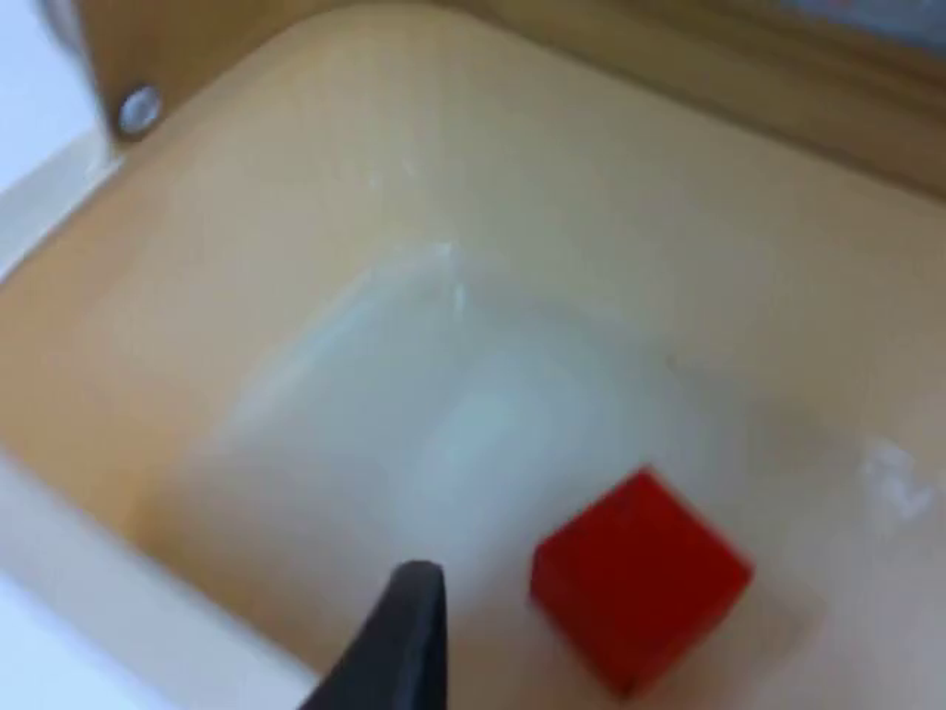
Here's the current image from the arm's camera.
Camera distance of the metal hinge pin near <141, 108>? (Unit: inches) 10.6 inches
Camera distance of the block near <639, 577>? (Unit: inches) 10.9 inches
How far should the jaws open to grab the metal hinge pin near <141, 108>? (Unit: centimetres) 1.2 centimetres
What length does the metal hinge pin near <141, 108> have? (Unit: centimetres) 1.7 centimetres
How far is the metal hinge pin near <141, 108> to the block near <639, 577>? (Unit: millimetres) 205 millimetres
